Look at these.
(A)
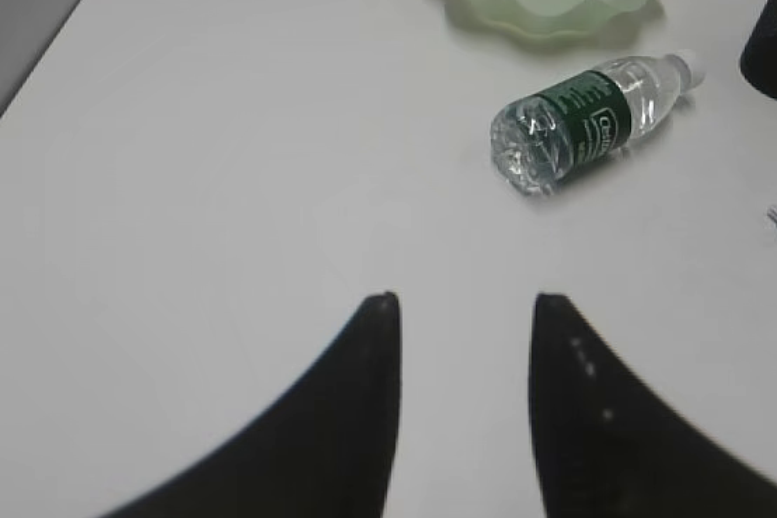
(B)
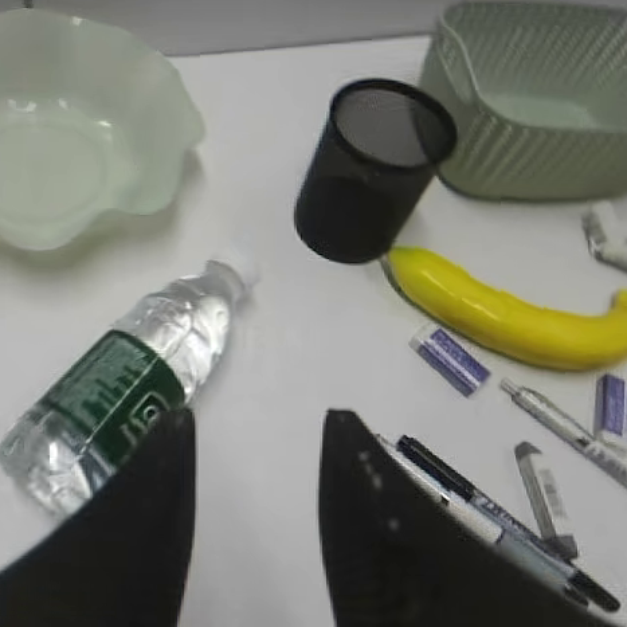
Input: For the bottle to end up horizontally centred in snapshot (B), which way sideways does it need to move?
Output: right
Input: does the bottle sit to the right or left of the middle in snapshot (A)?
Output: right
